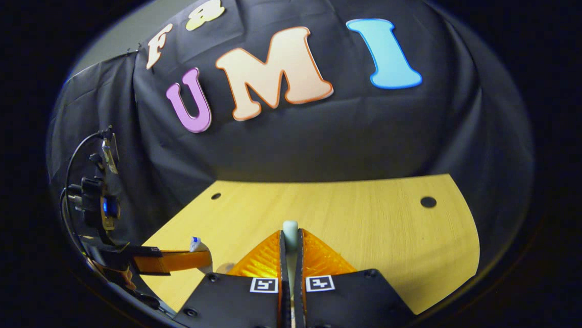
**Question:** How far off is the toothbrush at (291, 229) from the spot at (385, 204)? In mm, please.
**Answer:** 383

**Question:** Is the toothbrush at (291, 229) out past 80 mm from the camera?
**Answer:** yes

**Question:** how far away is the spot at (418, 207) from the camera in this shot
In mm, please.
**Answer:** 336

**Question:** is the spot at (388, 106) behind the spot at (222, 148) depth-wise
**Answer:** no

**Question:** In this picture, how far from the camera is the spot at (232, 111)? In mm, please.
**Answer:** 564

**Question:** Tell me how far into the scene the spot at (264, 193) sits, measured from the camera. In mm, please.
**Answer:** 625

